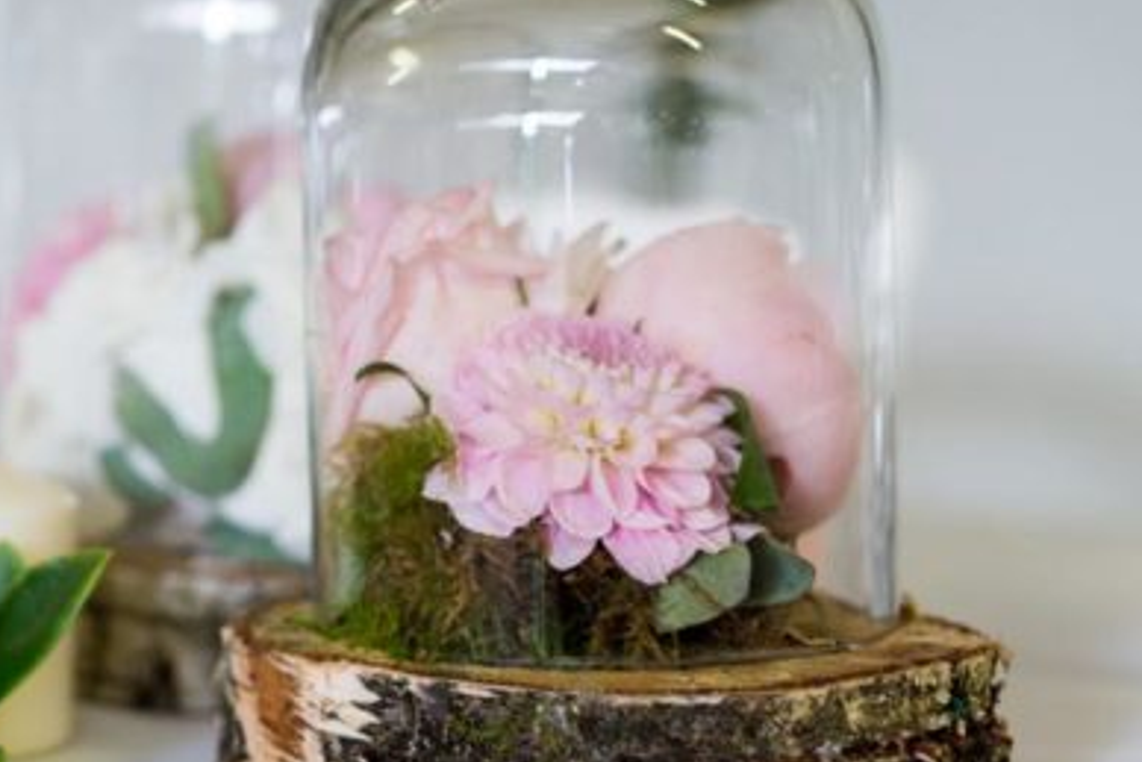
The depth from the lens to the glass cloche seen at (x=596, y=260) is 95.9 centimeters.
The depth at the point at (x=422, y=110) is 101.2 centimeters.
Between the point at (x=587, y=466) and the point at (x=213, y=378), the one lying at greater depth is the point at (x=213, y=378).
